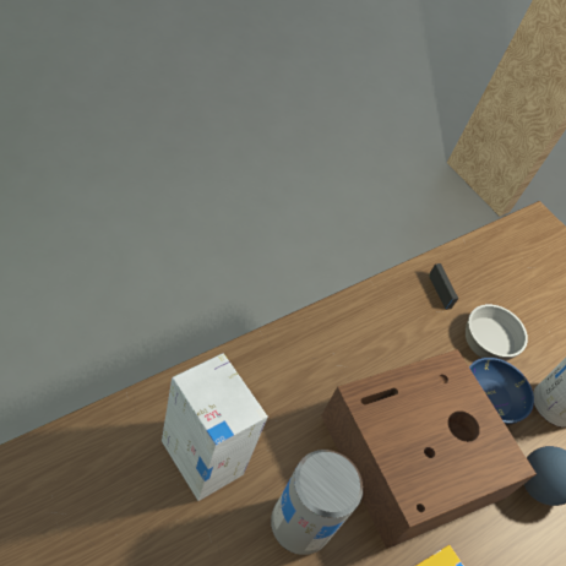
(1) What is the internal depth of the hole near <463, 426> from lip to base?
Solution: 2.8 centimeters
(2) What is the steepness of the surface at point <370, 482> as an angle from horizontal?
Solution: 90 deg
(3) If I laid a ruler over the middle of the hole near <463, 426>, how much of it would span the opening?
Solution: 3.7 centimeters
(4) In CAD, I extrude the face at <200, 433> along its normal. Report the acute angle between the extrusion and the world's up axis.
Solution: 89 deg
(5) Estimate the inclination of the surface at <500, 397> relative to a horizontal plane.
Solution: 0 deg
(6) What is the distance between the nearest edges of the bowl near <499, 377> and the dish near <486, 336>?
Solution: 0.6 centimeters
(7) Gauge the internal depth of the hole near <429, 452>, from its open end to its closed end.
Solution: 1.3 centimeters
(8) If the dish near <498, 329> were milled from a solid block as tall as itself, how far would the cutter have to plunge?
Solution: 2.2 centimeters
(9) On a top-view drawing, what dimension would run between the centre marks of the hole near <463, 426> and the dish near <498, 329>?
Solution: 19.7 centimeters
